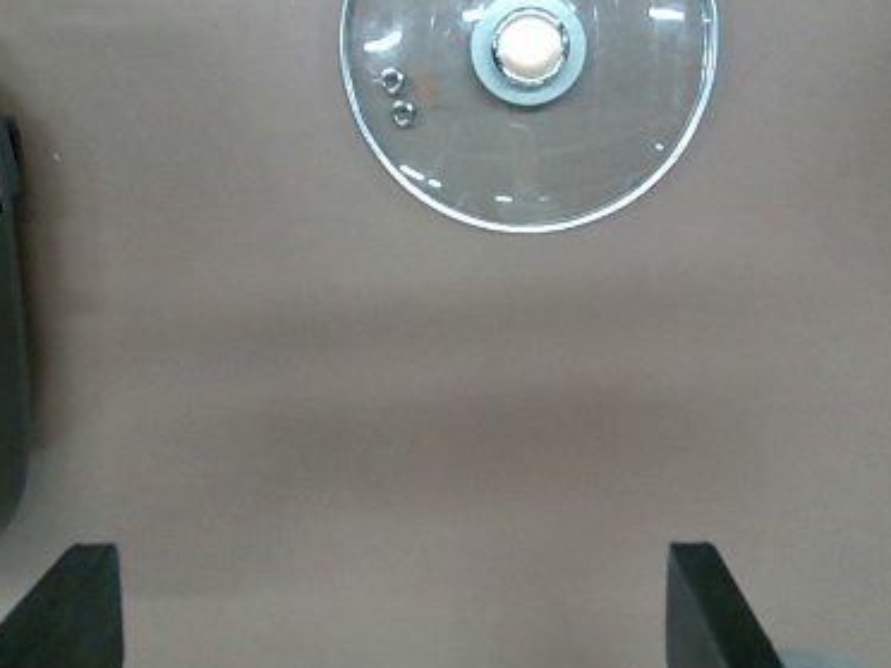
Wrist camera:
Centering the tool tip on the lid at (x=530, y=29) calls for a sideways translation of 6 cm to the right.
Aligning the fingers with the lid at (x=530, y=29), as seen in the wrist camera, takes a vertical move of 14 cm up.
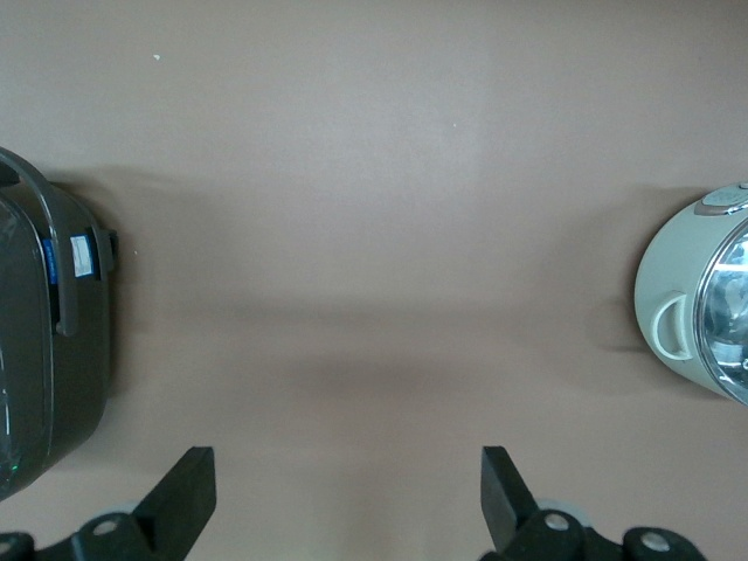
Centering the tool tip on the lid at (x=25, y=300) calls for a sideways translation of 33 cm to the left.
